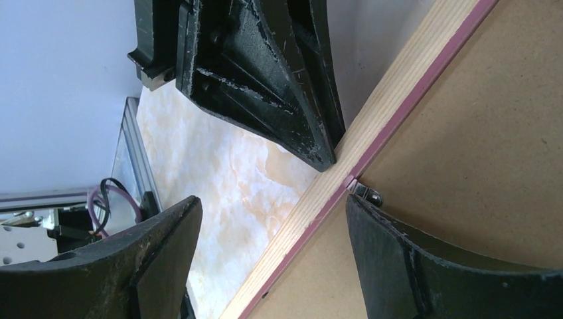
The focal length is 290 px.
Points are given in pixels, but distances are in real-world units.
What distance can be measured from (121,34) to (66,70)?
0.110 m

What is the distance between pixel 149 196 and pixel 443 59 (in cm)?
43.0

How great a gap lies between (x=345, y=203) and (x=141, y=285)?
0.346 feet

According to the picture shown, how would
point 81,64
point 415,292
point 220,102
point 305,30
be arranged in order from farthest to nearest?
point 81,64 → point 220,102 → point 305,30 → point 415,292

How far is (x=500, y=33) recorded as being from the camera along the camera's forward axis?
0.101m

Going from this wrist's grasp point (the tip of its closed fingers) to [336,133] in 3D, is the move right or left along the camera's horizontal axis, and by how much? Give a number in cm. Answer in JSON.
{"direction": "right", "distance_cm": 3.2}

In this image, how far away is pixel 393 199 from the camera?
134 mm

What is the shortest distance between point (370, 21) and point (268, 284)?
17.7 centimetres

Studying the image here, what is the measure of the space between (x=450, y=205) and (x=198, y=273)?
292 mm

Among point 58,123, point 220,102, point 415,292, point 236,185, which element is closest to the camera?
point 415,292

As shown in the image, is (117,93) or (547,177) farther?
(117,93)

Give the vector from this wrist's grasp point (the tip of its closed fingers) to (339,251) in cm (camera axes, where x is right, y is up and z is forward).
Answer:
(3.6, -3.0, 1.1)

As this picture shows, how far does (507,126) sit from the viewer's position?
0.101m

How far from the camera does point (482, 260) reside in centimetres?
7.0

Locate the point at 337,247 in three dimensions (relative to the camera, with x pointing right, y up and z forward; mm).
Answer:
(31, -48, 161)

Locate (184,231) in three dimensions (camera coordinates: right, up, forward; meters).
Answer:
(-0.041, -0.029, 0.119)

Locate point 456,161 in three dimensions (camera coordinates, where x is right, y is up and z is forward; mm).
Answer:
(69, 0, 113)

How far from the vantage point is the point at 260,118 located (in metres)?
0.148

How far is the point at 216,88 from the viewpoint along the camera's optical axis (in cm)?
14.4

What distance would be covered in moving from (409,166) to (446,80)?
0.038 m

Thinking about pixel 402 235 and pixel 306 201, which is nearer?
pixel 402 235

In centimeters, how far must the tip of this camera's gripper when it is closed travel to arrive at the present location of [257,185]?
8.8

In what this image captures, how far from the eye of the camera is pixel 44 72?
0.447 meters

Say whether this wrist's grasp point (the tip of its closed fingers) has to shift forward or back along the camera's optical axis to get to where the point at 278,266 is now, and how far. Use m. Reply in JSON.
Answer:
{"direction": "forward", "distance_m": 0.036}

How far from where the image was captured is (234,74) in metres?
0.131

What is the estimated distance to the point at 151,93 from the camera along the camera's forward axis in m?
0.441

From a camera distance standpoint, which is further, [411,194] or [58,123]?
[58,123]
